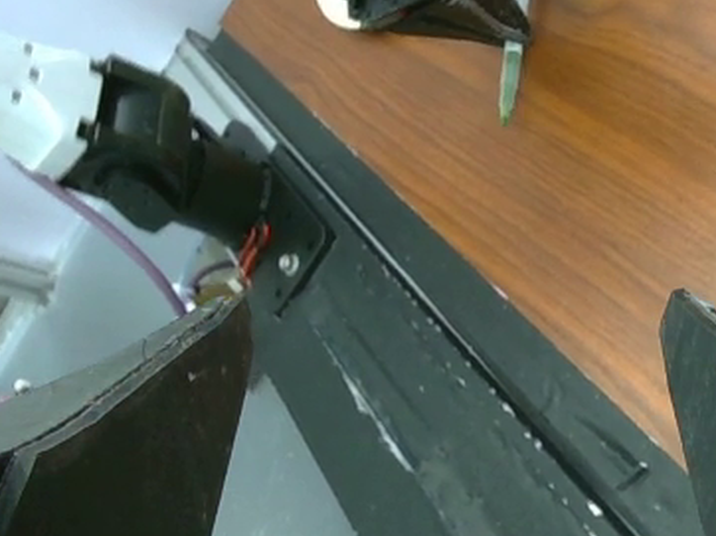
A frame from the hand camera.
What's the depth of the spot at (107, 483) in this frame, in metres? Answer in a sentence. From the viewpoint of this photo, the spot at (107, 483) is 0.096 m away.
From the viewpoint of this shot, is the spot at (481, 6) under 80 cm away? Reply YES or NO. YES
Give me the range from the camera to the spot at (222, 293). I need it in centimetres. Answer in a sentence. Measured from the camera, the spot at (222, 293) is 59.4 cm away.
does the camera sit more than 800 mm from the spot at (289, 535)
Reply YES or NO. NO
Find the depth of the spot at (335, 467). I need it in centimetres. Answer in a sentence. The camera is separated from the spot at (335, 467) by 44.9 cm.
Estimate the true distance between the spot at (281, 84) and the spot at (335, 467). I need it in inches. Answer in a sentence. In the real scene, the spot at (281, 84) and the spot at (335, 467) are separated by 12.9 in, point to point.
